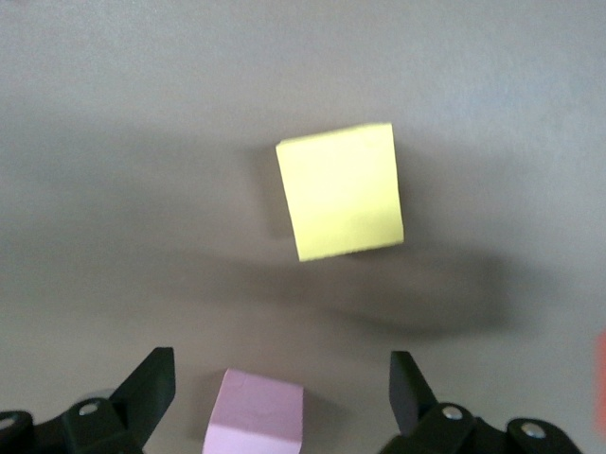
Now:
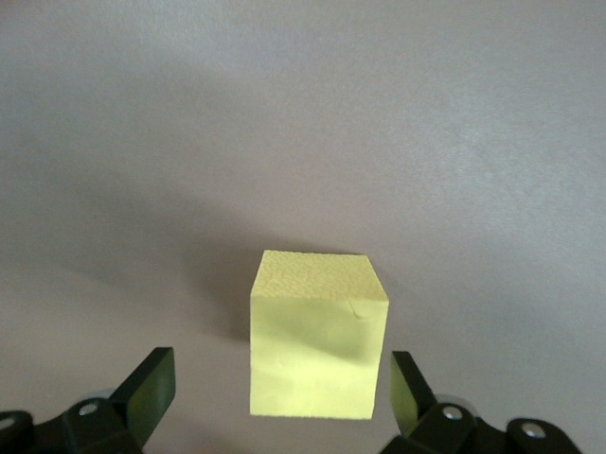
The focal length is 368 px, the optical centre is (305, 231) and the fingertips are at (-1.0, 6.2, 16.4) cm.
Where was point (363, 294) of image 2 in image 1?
[370, 128]
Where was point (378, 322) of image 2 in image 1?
[386, 143]
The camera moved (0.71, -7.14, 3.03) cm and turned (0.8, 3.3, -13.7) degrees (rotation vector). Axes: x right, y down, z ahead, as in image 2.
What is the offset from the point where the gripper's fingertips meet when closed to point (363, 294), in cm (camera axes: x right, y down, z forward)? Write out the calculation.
In image 1: (370, 128)
Lens distortion: small
Without the rotation = (370, 128) rotated by (-0.8, -3.3, 13.7) degrees = (370, 150)
Shift in y = 150 − 294 = -144 px
Pixels from centre = 150 − 231 = -81 px
Depth = (focal length × move down − pixels from centre × move ahead) ÷ shift = (368 × (-7.14) − (-81) × 3.03) ÷ (-144) = (-2627.52 − (-245.43)) ÷ (-144) = -2382.09 ÷ (-144) = 16.5 cm
Right of the camera = (x − centre x) × depth ÷ focal length = (363 − 305) × 16.5 ÷ 368 = 2.6 cm
Down from the camera = (y − centre y) × depth ÷ focal length = (294 − 231) × 16.5 ÷ 368 = 2.8 cm
From the fingertips = (right, down, depth) − fingertips = (2.6, 2.8, 16.5) − (-1.0, 6.2, 16.4) = (3.6, -3.4, 0.1) cm
Is that point where the fingertips would close? no
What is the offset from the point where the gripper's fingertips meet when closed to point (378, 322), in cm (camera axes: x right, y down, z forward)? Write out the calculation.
In image 1: (386, 143)
Lens distortion: small
Without the rotation = (386, 143) rotated by (-0.8, -3.3, 13.7) degrees = (382, 168)
Shift in y = 168 − 322 = -154 px
Pixels from centre = 168 − 231 = -63 px
Depth = (focal length × move down − pixels from centre × move ahead) ÷ shift = (368 × (-7.14) − (-63) × 3.03) ÷ (-154) = (-2627.52 − (-190.89)) ÷ (-154) = -2436.63 ÷ (-154) = 15.8 cm
Right of the camera = (x − centre x) × depth ÷ focal length = (378 − 305) × 15.8 ÷ 368 = 3.1 cm
Down from the camera = (y − centre y) × depth ÷ focal length = (322 − 231) × 15.8 ÷ 368 = 3.9 cm
From the fingertips = (right, down, depth) − fingertips = (3.1, 3.9, 15.8) − (-1.0, 6.2, 16.4) = (4.1, -2.3, -0.6) cm
Is that point where the fingertips would close? no
